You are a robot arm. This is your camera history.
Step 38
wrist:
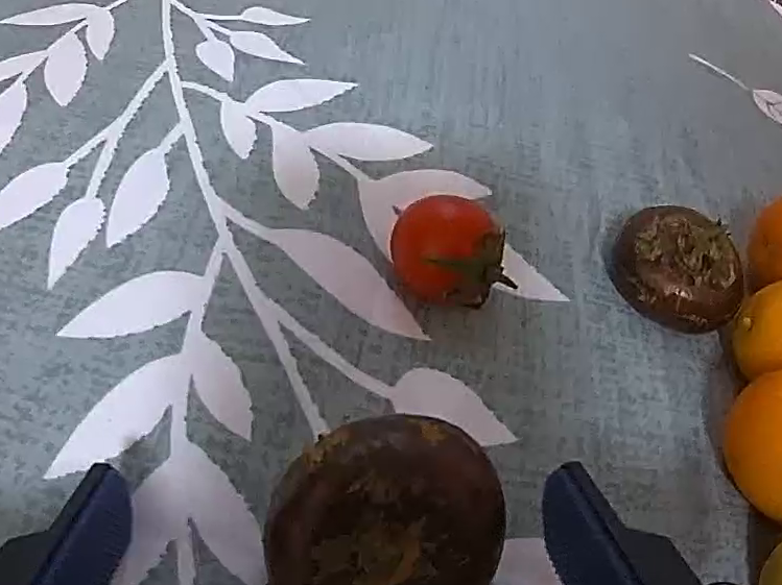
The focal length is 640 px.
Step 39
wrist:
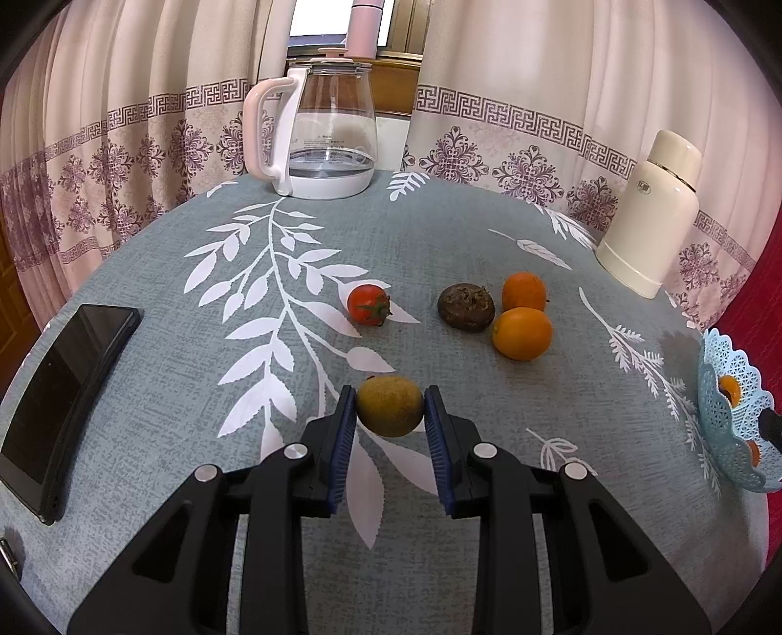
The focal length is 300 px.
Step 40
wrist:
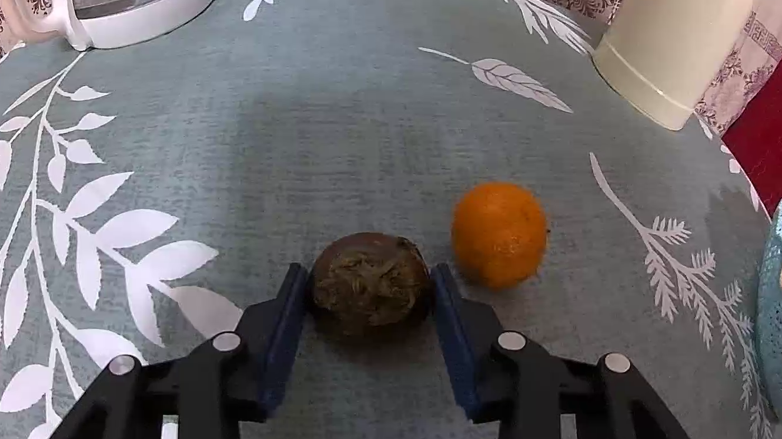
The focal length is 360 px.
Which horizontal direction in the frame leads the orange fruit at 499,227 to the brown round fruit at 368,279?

left

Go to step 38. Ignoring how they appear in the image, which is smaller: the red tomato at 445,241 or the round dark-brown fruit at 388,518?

the red tomato

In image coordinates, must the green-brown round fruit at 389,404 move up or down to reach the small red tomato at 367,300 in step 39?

up

